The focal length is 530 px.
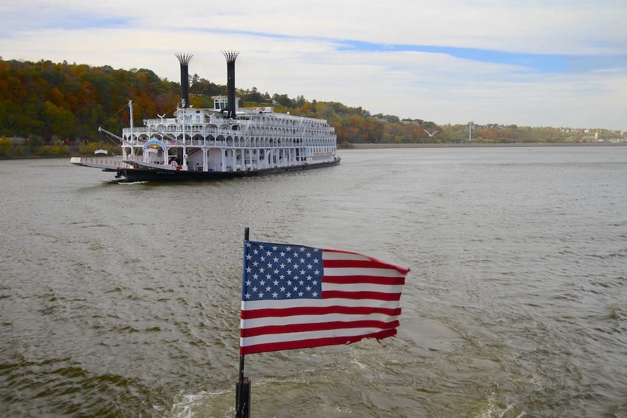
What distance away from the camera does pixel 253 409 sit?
953 cm

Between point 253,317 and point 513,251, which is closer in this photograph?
point 253,317

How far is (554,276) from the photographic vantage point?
60.8 feet

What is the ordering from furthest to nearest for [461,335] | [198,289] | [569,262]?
[569,262]
[198,289]
[461,335]

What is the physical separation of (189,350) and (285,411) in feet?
11.8

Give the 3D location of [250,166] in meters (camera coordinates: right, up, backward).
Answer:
(-7.80, 5.33, -65.75)

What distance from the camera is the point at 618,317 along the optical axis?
47.3 feet

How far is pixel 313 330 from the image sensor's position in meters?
7.59

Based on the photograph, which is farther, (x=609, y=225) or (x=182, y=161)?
(x=182, y=161)

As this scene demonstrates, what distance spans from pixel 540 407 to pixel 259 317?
587cm

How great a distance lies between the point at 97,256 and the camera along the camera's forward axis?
21438 mm

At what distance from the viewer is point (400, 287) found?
7.97 meters

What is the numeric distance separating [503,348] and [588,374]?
5.92 feet

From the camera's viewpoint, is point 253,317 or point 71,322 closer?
point 253,317

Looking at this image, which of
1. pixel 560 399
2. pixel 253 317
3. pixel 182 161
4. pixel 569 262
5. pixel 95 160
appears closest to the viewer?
pixel 253 317

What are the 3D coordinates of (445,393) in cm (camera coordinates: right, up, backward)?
(253, -353, -1013)

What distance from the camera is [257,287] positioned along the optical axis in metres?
7.29

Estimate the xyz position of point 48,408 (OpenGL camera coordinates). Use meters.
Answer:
(-4.87, -3.67, -9.72)

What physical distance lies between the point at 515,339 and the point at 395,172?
6351cm

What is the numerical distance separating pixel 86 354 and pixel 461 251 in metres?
15.5

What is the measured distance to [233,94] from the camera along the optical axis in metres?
68.6

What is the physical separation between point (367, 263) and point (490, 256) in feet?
50.6

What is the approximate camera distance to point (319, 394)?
396 inches
